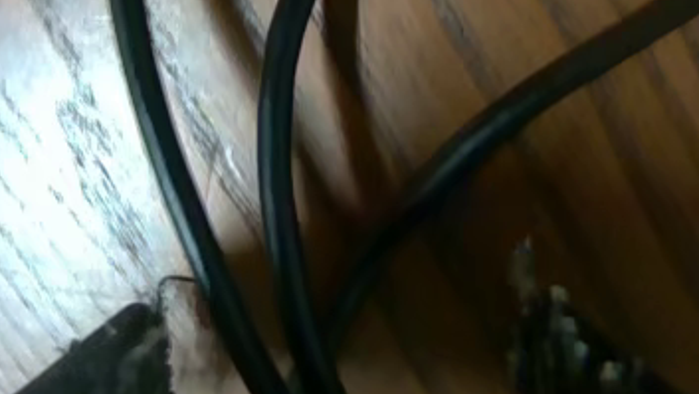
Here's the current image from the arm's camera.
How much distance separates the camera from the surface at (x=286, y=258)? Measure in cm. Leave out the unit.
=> 9.8
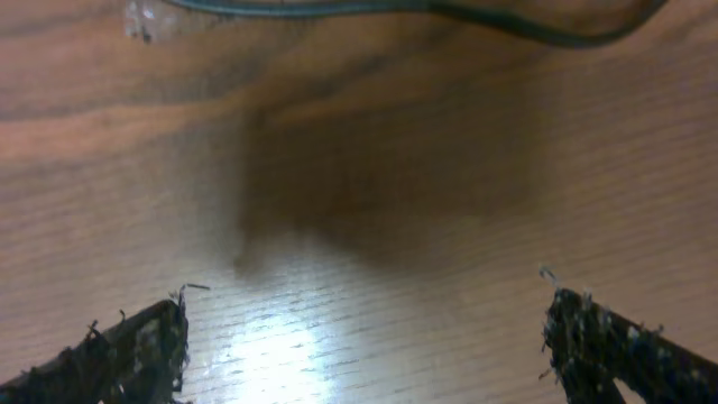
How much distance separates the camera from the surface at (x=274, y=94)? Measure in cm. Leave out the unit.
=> 13.0
